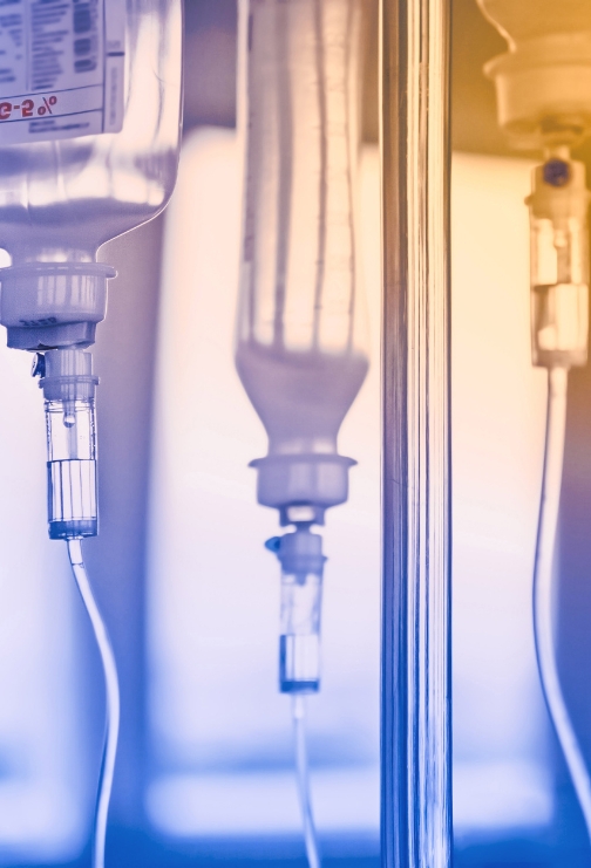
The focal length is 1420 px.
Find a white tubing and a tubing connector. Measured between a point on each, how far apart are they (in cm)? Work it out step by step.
White tubing: at (109, 698), depth ≈ 63.8 cm
Tubing connector: at (70, 441), depth ≈ 62.5 cm
Difference in the image plane ≈ 11.7 cm
Depth difference = 63.8 - 62.5 = 1.3 cm
Straight-line distance = √(difference in the image plane² + depth difference²) = √(11.7² + 1.3²) = 11.8 cm
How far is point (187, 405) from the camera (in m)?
0.647
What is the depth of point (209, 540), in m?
0.642
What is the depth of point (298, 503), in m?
0.621
